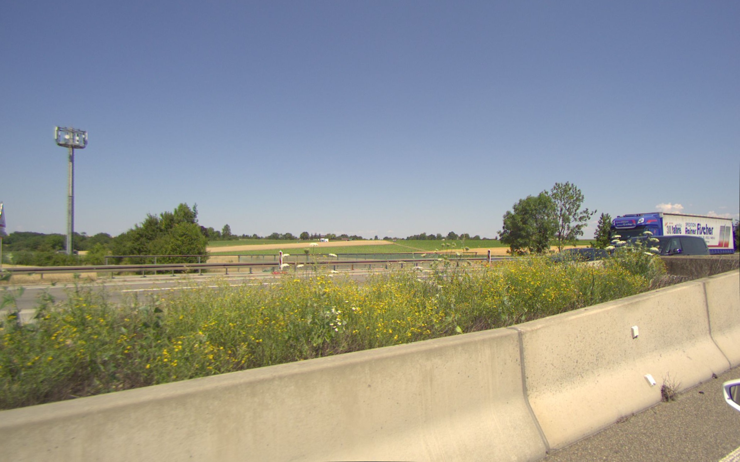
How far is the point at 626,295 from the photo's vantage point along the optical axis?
392cm

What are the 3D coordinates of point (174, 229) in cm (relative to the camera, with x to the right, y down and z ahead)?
(-1788, -41, 3413)

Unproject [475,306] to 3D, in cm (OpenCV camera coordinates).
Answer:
(98, 67, 363)

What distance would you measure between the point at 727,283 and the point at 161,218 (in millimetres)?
43727

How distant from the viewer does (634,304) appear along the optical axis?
3.81 metres

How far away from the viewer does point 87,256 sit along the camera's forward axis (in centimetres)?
6797

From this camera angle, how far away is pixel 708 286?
4880mm

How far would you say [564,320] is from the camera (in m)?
3.17

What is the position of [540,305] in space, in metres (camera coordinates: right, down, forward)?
(1.78, 0.73, 4.03)

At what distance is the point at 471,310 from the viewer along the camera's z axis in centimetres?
362

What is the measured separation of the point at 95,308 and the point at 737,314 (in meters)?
12.3

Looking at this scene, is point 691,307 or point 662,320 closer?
point 662,320

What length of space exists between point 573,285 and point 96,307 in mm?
10201

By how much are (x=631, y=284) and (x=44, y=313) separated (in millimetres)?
11259

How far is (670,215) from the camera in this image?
97.5 ft

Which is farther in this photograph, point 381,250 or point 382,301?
point 381,250

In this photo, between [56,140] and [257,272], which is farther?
[56,140]

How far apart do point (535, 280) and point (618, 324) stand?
85 cm

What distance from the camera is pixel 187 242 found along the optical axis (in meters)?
33.6

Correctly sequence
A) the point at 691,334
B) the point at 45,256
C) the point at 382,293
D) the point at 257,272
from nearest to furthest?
the point at 382,293
the point at 691,334
the point at 257,272
the point at 45,256

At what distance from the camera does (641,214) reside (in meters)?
27.6

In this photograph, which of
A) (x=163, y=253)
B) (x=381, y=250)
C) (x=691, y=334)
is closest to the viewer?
(x=691, y=334)

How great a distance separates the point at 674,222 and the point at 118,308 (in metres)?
36.6
